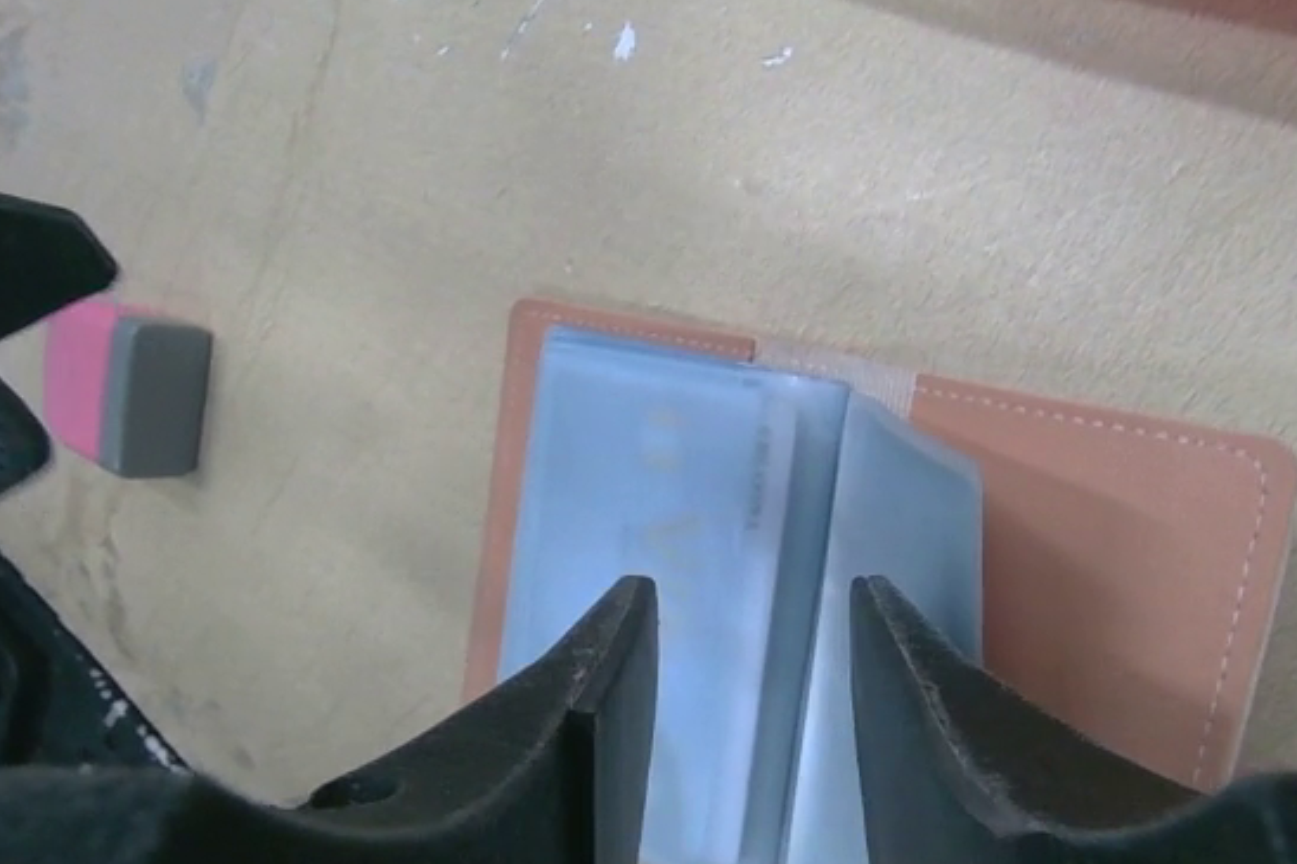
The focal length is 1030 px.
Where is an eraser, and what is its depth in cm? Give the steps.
Pixel: (126, 356)
Edge pixels: (112, 473), (133, 308)
Size in pixels = sqrt((133 - 112)^2 + (473 - 308)^2) = 166 px
Real size ≈ 4.4 cm
Distance = focal length * real size / size in pixels = 1030 * 4.4 / 166 = 27.3 cm
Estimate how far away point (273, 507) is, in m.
0.27
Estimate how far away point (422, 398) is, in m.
0.24
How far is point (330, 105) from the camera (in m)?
0.25
